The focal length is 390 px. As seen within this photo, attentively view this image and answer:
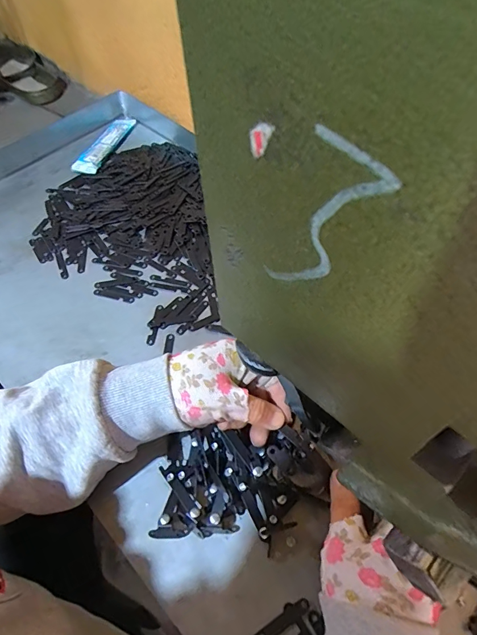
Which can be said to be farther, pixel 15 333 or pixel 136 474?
pixel 15 333

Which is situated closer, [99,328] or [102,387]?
[102,387]

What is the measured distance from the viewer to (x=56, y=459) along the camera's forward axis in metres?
0.301

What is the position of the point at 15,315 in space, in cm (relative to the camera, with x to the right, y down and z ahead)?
(-25.9, -0.2, 45.1)

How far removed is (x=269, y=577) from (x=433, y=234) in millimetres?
319

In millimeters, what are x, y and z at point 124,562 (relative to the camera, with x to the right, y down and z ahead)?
(-166, 356, 566)

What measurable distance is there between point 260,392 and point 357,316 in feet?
0.829

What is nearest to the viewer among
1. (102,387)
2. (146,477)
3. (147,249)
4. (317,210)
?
(317,210)

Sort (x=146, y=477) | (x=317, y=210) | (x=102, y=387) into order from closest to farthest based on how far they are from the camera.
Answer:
(x=317, y=210)
(x=102, y=387)
(x=146, y=477)

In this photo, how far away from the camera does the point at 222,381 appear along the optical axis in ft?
0.985

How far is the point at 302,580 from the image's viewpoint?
0.296 meters

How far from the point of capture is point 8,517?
1.030 feet

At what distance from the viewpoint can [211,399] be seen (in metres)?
0.293

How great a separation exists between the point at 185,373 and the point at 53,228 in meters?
0.349

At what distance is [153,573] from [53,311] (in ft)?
0.971

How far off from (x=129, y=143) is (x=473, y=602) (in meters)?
0.697

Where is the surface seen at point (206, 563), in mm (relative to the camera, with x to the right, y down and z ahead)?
(-25, 194, 307)

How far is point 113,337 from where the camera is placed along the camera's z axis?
0.426 meters

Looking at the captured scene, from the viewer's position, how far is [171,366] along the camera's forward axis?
0.999ft

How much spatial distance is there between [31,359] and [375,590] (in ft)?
1.213

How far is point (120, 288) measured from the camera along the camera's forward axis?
1.519ft

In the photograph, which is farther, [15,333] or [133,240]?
[133,240]

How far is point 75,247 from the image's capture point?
50.8 centimetres
